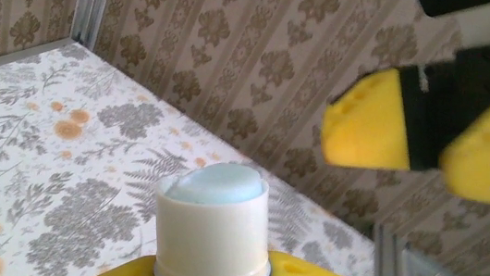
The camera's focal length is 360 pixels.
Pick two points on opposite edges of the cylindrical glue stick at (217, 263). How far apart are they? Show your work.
True size ≈ 2.3 cm
Edges: (155, 263), (269, 263)
Size in pixels = 269 - 155 = 114 px
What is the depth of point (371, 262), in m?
0.618
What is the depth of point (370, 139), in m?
0.189
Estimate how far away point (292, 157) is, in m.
0.722
